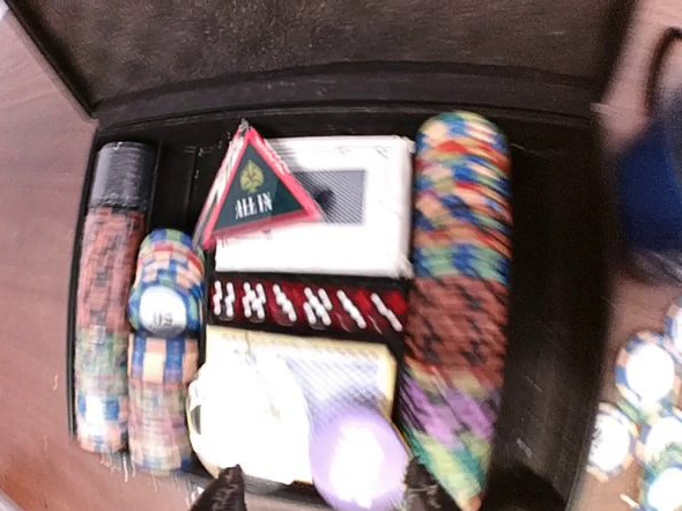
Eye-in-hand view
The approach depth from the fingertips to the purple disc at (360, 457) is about 48 mm.
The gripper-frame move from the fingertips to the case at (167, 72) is 87 mm to the left, 115 mm up and 156 mm forward.
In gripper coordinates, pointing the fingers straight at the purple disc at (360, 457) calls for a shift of 16 mm to the right and 46 mm down.
